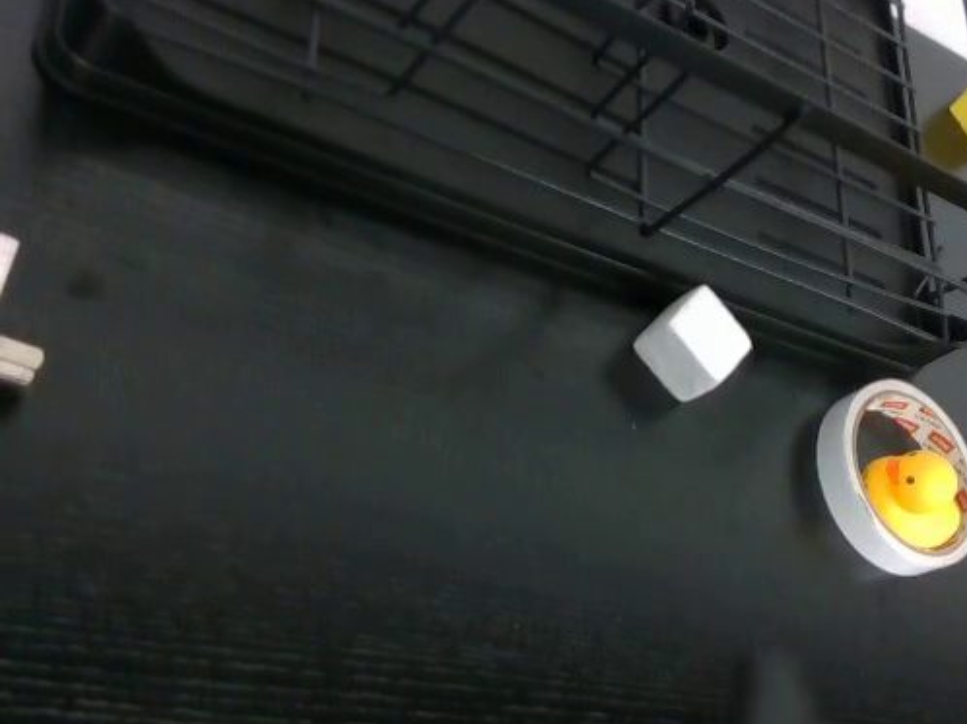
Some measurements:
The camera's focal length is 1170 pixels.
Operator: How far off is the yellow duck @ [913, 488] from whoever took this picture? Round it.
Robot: 55 cm.
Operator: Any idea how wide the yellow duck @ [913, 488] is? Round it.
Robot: 4 cm.
